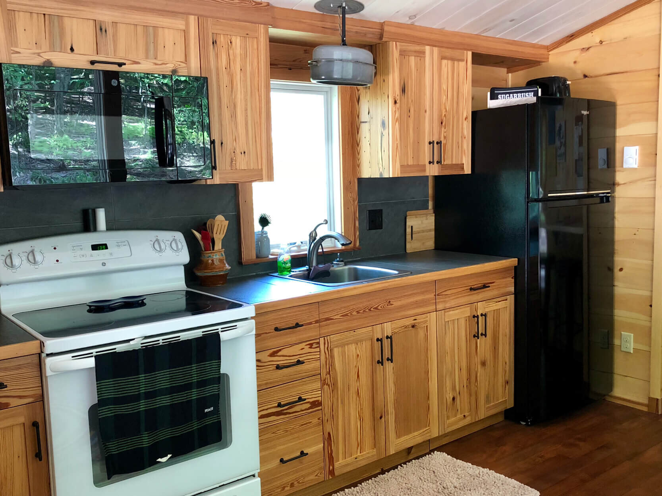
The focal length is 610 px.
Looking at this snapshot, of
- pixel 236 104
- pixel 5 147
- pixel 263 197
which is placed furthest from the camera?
pixel 263 197

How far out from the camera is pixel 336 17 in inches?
110

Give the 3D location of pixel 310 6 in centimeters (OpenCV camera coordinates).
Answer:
(-9, -107, 267)

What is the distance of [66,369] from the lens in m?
1.74

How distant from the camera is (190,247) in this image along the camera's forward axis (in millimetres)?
2705

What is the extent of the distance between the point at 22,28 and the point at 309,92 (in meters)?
1.46

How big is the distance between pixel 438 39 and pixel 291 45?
79 centimetres

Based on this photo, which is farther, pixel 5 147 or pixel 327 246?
pixel 327 246

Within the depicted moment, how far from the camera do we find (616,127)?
3398 millimetres

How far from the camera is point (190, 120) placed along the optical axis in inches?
90.1

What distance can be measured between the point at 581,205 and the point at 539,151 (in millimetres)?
441

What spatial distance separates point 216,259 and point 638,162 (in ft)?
7.72

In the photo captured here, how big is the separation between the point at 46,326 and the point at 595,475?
2.33 meters

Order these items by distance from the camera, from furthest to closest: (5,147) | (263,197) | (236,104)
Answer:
(263,197) → (236,104) → (5,147)

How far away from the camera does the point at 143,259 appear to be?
242 cm

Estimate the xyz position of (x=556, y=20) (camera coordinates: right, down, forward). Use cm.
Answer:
(125, -126, 334)

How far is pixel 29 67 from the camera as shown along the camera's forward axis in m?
1.92

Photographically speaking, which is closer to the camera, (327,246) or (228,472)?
(228,472)

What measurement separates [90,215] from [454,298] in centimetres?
170

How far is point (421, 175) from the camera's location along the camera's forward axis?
3193 millimetres

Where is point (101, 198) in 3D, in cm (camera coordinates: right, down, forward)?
(-93, -20, 246)

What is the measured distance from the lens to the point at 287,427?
2.39m

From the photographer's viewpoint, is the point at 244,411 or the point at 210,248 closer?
the point at 244,411
